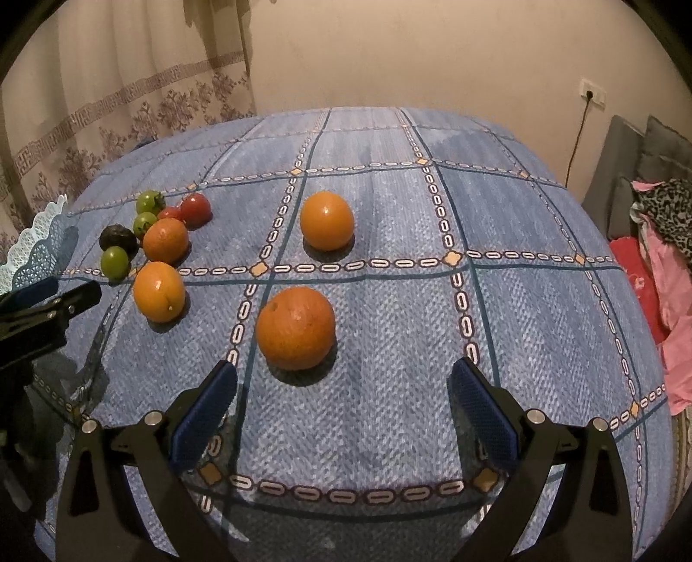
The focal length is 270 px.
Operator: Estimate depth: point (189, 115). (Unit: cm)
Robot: 58 cm
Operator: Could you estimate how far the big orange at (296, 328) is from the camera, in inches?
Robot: 4 in
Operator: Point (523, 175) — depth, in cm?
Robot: 23 cm
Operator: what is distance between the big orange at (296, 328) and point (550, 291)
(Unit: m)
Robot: 0.16 m
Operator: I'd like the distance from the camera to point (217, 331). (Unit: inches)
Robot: 6 in
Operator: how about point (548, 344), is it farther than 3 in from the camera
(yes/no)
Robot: yes
